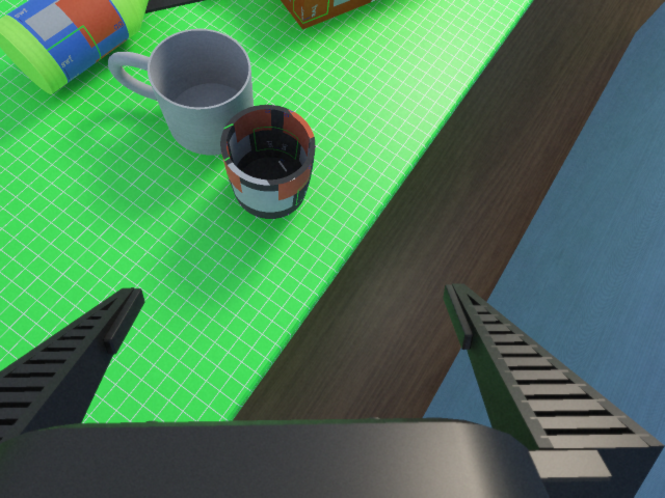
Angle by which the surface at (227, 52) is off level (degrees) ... 90
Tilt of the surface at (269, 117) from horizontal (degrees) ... 90
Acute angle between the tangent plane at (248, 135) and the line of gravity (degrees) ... 2
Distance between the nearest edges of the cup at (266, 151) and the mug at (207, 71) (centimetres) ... 1.2
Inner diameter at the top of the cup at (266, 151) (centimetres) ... 5.7
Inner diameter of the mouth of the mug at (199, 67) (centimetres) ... 7.0
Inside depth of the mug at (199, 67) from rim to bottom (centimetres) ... 5.7
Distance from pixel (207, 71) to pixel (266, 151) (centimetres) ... 8.8
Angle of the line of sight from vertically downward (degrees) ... 21
